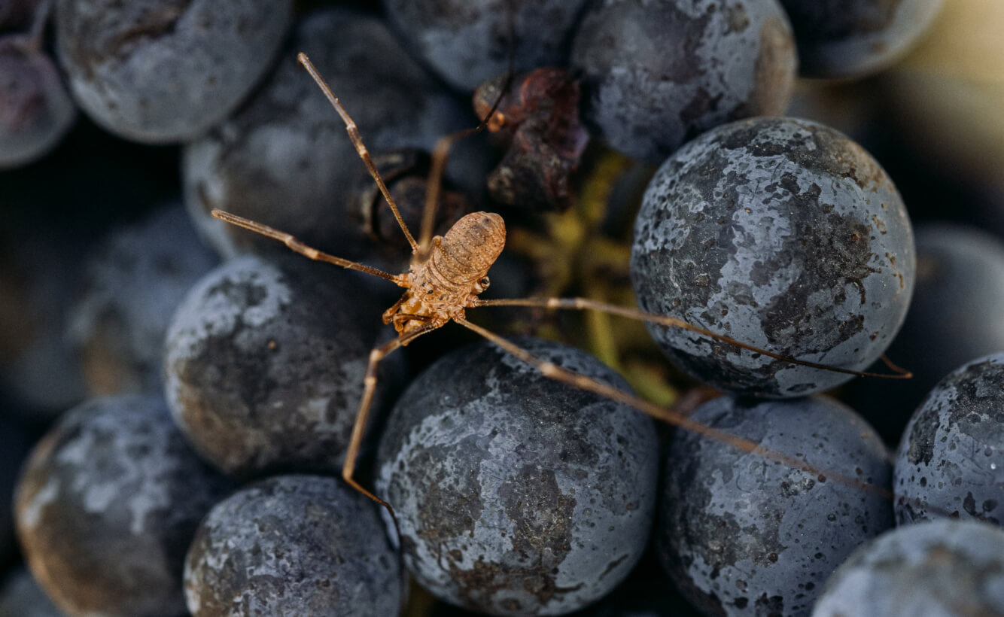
Where along the depth axis is the dark purple grape located at (312, 138), counting from the camera? (Unit: inches) 2.1 in.
How far back from the lens is the harvestman? (Unit: inches) 2.1 in.
please estimate depth for the surface at (196, 364)
(Unit: inches) 2.0 in.
I want to know how far the harvestman located at (463, 284) is from the dark purple grape located at (312, 138). (Unit: inches) 0.4 in.
What's the z-distance of the round fruit located at (774, 256) from the camera? (Unit: inches) 1.7 in.
the surface at (127, 417) further than 1 in from cam
Yes or no? Yes.
How far away does the surface at (777, 35) sit from the point where this was shot? (Unit: inches) 1.9 in.
